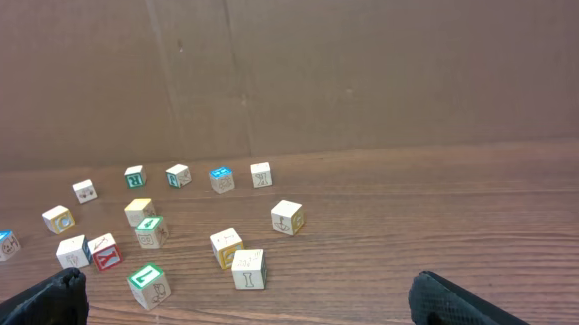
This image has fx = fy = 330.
Q: Would turning the camera right swing it away from or toward the wooden cube @ x=149, y=280?
A: Away from
Q: Splitting the image down the middle, would the right piece hold more or less of the green-faced cube @ x=151, y=230 than the left piece?
A: Less
Q: Could the gripper sweep through the whole right half of the photo and hit the wooden cube @ x=149, y=280?
A: No
